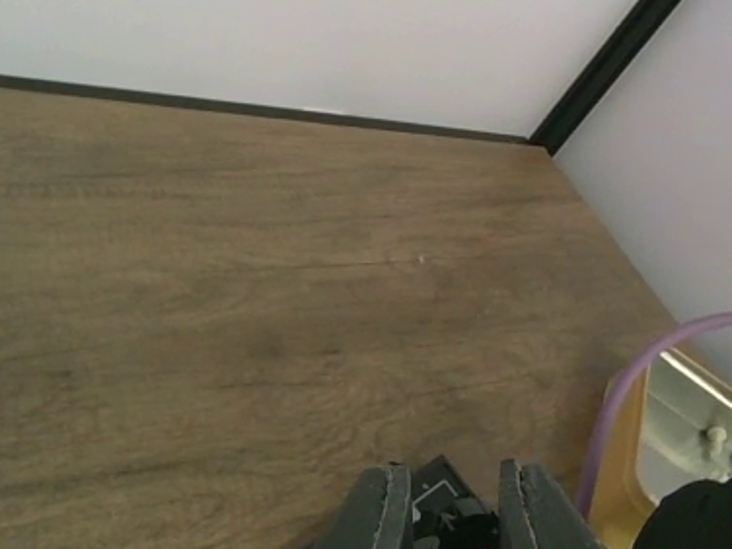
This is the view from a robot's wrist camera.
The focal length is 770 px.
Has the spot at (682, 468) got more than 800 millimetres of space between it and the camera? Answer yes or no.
no
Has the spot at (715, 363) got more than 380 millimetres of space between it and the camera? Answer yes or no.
yes
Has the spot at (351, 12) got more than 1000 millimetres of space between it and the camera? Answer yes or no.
no
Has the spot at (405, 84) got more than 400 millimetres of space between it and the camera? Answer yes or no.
yes
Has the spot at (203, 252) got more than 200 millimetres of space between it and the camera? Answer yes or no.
yes
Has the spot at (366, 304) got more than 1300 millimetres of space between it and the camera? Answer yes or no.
no
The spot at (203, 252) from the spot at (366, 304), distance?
about 124 millimetres
